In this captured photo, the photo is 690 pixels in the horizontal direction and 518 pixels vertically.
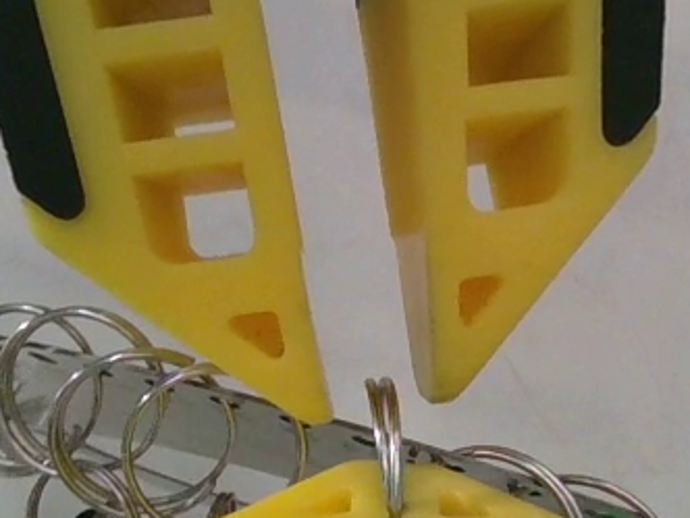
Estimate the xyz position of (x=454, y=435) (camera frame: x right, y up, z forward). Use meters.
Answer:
(0.032, -0.052, 0.243)

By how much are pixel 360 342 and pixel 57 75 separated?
0.191 m

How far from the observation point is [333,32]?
354mm

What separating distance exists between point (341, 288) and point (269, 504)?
0.191 metres

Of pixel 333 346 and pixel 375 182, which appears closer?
pixel 333 346

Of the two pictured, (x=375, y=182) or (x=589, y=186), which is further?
(x=375, y=182)

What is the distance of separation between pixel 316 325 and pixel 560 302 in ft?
0.274

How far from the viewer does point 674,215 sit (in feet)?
1.008

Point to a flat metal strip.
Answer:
(269,442)

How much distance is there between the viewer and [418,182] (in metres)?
0.085

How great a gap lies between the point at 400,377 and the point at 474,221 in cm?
17.2

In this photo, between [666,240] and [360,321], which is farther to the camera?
[666,240]

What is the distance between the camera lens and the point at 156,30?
76 millimetres

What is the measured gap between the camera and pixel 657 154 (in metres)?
0.327

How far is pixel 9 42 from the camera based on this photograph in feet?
0.246

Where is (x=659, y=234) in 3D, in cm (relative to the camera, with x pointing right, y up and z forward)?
(11.8, 0.9, 30.0)

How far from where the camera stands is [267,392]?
9.0 cm

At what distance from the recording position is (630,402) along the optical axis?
0.255 m

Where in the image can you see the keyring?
[385, 431]
